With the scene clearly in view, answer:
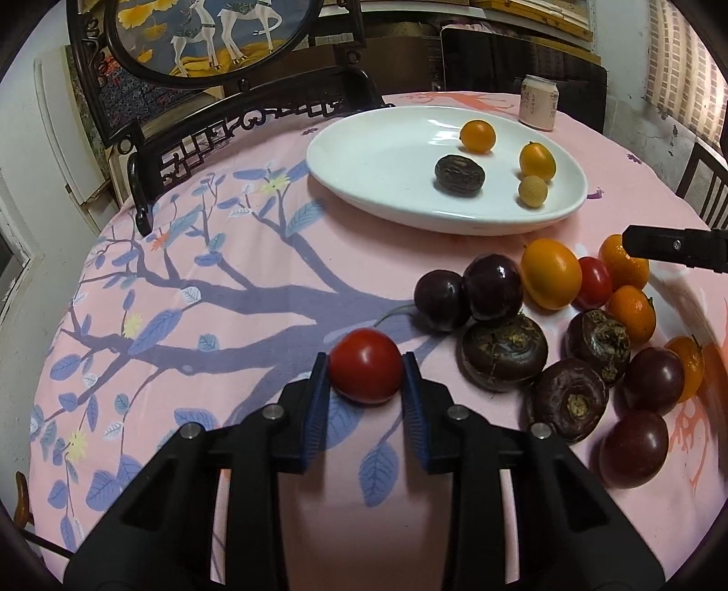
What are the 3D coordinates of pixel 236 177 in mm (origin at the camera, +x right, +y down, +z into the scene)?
(-147, -127, 281)

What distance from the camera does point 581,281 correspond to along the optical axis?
0.12m

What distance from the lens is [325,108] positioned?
0.37 m

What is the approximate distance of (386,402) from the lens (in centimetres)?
11.9

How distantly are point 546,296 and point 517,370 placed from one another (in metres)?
0.05

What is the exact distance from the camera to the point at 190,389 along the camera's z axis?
5.08 inches

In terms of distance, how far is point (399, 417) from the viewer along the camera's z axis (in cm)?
11.3

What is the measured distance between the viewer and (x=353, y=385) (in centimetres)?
10.5

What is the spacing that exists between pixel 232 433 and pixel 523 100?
0.53m

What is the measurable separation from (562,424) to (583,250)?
0.479 feet

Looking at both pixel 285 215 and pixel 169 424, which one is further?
pixel 285 215

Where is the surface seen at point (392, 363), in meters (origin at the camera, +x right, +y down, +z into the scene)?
(0.012, 0.030, 0.108)

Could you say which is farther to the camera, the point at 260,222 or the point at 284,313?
the point at 260,222

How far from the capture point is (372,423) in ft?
0.37

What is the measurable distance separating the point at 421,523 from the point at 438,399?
0.191 ft

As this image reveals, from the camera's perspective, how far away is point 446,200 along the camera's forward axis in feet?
0.66

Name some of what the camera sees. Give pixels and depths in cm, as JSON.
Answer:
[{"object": "pink tablecloth", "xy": [255, 237], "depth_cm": 20.5}, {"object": "red tomato", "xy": [366, 372], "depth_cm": 10.4}, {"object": "white plate", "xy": [364, 150], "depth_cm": 26.6}]

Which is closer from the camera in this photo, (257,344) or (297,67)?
(257,344)
